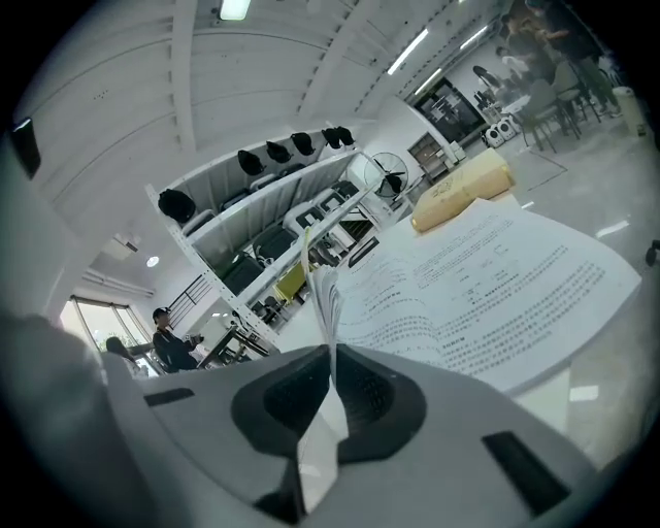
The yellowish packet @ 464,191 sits 21 cm from the camera.
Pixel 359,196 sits 128 cm from the camera.
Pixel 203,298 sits 494 cm from the camera.
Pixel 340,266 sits 80 cm from the camera.
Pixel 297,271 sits 261 cm from the camera.
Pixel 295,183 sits 118 cm from the camera.
